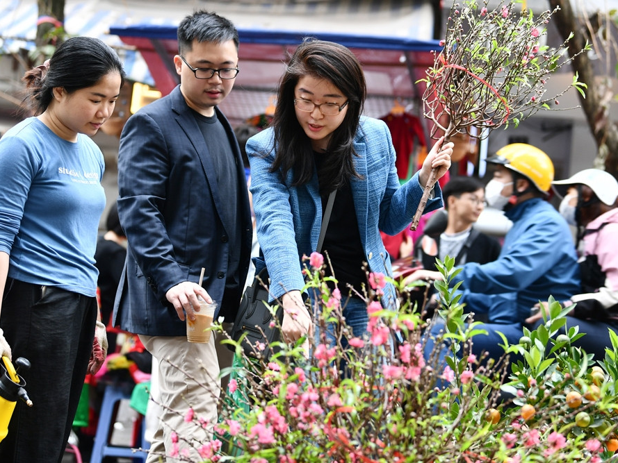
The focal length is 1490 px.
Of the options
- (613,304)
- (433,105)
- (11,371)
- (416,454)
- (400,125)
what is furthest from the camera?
(400,125)

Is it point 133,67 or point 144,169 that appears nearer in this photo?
point 144,169

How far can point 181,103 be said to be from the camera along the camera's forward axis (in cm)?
603

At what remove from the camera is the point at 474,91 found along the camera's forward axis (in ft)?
16.3

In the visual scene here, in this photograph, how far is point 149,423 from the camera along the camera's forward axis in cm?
626

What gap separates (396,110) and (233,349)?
5478 mm

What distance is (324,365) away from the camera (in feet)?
10.4

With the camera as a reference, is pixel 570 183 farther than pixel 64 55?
Yes

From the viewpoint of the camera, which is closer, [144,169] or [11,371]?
[11,371]

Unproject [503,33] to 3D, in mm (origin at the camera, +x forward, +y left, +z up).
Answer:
(4857, -633, 645)

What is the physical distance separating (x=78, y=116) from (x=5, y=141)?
375mm

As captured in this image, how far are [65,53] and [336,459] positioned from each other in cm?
265

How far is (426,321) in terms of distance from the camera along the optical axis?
3.49 metres

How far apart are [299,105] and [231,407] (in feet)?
6.01

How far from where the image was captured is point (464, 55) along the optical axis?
5.03 metres

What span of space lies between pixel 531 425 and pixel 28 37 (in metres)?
9.77

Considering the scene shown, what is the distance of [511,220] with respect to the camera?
9502 mm

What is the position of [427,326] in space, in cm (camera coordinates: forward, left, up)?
(347, -28, -22)

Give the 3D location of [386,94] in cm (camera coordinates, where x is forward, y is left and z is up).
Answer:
(1218, -63, 112)

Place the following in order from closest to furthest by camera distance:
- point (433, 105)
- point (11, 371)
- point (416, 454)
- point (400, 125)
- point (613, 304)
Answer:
point (416, 454), point (11, 371), point (433, 105), point (613, 304), point (400, 125)

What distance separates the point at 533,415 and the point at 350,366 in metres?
0.59

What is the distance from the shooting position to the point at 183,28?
6007mm

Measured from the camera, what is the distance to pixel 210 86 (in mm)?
5917
